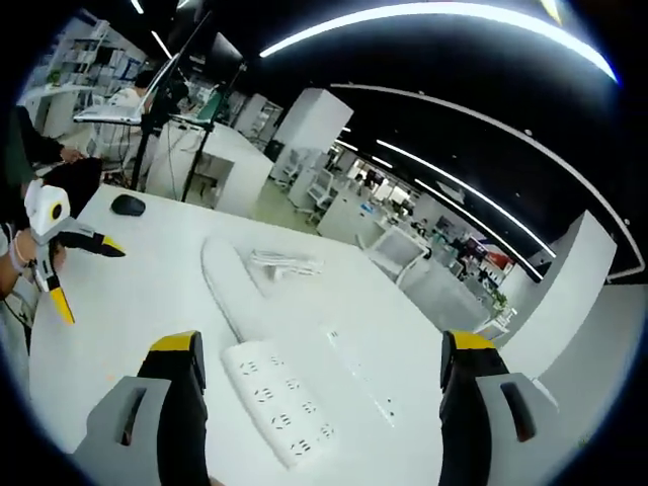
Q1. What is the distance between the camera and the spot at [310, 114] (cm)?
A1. It's roughly 397.7 cm from the lens.

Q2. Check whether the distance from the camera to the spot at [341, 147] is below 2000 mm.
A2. no

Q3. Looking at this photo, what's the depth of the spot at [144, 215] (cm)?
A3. 39.9 cm or so.

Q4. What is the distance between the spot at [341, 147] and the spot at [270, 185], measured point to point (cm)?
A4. Roughly 196.0 cm.

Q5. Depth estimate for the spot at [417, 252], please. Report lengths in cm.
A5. 171.2 cm, roughly.

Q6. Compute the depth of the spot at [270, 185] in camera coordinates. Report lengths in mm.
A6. Approximately 4153 mm.

